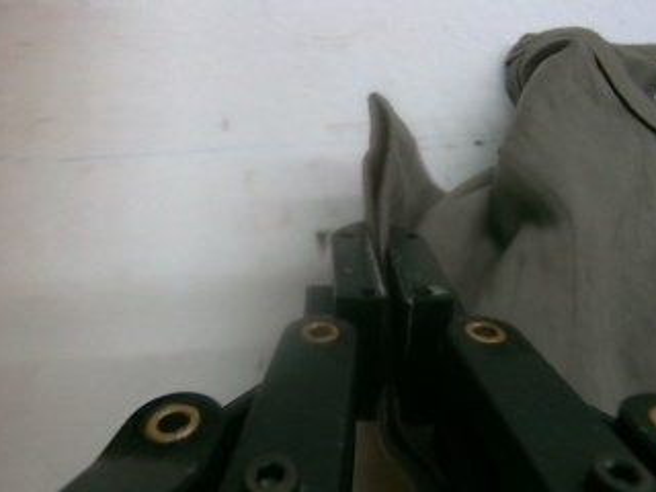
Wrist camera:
Quick one: depth of the point at <234, 146>? Measure in cm. Return JSON.
Answer: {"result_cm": 15.6}
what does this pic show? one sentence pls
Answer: A black robot-style gripper pinching part of a grey-brown piece of cloth on a white, slightly marked surface.
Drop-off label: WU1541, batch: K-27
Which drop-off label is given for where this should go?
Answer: Drop-off label WU1541
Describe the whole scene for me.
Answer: A black two-fingered gripper reaches in from the bottom of the frame and is pinching a bit of grey-brown fabric between its fingertips. The rest of the cloth lies bunched on the right side. The surface underneath is white, with a few smudges and a faint bluish line.
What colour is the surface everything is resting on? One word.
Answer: White
How much farther from the viewer is the point at <234, 21> than the point at <443, 429>? Measure in cm. Return JSON.
Answer: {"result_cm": 11.7}
Does the point at <462, 64> appear deeper in the image than the table at <148, 206>? Return JSON.
Answer: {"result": true}
